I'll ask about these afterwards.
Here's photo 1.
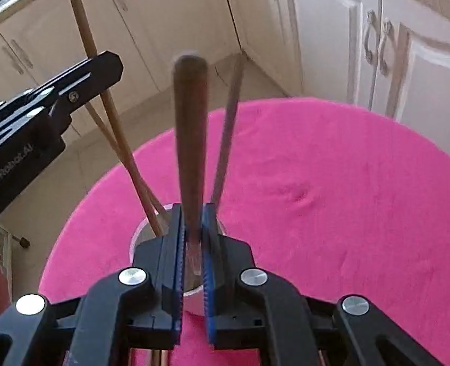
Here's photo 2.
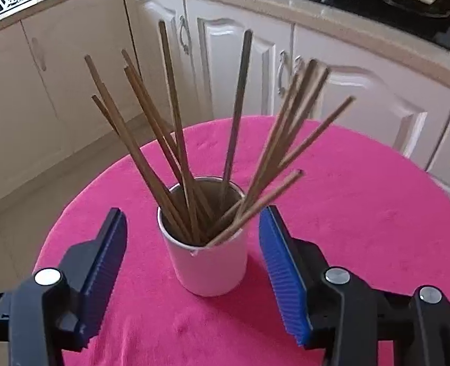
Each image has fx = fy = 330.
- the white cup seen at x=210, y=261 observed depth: 27.8 centimeters
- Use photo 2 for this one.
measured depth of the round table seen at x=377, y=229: 38.3 centimeters
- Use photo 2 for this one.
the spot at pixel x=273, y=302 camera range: 33.4 centimeters
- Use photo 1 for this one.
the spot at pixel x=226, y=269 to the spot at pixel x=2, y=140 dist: 8.4 centimeters
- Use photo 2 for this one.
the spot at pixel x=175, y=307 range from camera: 33.3 centimeters
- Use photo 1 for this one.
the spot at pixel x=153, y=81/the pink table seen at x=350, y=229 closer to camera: the pink table seen at x=350, y=229
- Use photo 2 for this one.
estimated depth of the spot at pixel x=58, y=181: 137.4 centimeters
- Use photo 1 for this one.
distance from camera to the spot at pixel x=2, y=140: 9.2 centimeters
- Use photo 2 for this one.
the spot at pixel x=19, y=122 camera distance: 109.8 centimeters
